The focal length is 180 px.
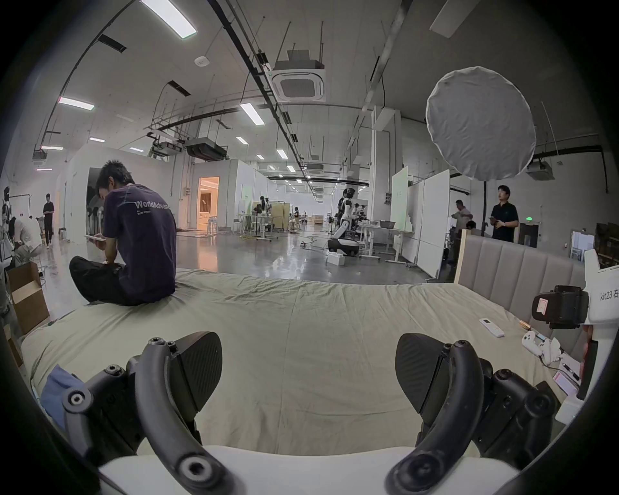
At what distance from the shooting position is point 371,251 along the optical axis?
165.63 inches

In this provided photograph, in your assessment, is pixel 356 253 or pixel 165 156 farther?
pixel 165 156

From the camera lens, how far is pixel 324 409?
270mm

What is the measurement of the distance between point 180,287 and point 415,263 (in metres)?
3.855

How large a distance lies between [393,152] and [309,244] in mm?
4350

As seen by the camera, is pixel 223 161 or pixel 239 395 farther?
pixel 223 161

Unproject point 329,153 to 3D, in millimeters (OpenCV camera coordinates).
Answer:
(816, -4011, 7115)

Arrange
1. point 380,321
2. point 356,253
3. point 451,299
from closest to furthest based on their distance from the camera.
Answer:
1. point 380,321
2. point 451,299
3. point 356,253

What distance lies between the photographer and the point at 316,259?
365.6cm

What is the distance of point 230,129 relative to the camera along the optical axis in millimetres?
5967

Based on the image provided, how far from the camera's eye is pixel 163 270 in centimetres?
62.0

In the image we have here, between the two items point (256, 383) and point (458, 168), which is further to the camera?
point (458, 168)

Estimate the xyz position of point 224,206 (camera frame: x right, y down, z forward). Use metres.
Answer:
(-3.310, -1.628, 6.579)

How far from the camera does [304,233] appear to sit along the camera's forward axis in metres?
6.698

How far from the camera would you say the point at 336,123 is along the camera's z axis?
231.83 inches

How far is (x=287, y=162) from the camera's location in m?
7.286

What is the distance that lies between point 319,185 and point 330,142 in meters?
1.915

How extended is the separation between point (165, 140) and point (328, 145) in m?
6.606

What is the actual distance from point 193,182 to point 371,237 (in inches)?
279.79

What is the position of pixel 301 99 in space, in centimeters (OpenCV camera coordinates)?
(-17.1, -302.5, 293.1)

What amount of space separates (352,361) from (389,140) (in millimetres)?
6882

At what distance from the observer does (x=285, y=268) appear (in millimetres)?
3016

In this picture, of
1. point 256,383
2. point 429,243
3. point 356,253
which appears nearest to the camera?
point 256,383
